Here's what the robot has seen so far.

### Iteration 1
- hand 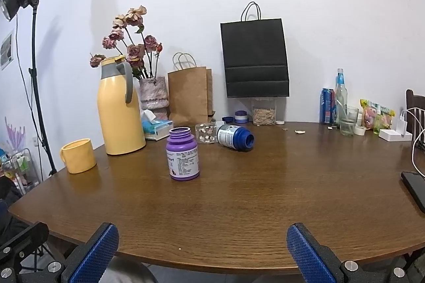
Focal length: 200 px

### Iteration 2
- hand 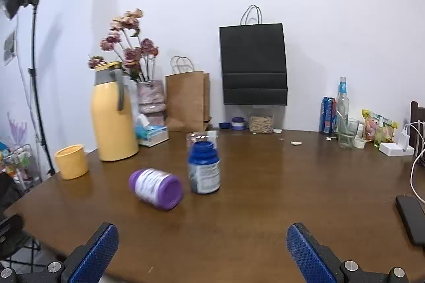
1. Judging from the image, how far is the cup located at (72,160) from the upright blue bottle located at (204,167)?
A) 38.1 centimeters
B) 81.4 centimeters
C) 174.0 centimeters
A)
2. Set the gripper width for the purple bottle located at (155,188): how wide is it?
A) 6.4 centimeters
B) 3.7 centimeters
A)
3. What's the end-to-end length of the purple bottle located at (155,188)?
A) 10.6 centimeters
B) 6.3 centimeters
A)
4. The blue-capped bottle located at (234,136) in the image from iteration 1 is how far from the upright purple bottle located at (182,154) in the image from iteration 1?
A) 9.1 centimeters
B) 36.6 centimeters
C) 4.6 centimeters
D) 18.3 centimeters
D)
